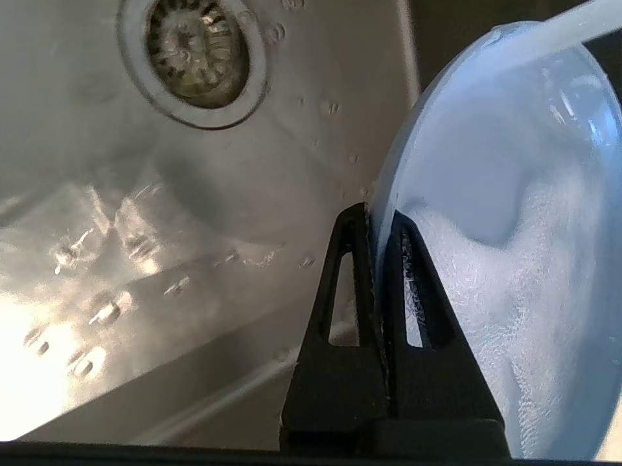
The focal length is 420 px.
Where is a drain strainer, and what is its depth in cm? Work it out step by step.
Location: (191, 39)
Edge pixels: (126, 64), (265, 64)
Size in the image = 265 − 126 = 139 px
Real size ≈ 10.2 cm
Distance from the camera = focal length × real size / size in the image = 420 × 10.2 / 139 = 30.8 cm
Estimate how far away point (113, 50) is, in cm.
25.6
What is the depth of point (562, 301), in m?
0.199
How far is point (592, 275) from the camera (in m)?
0.206
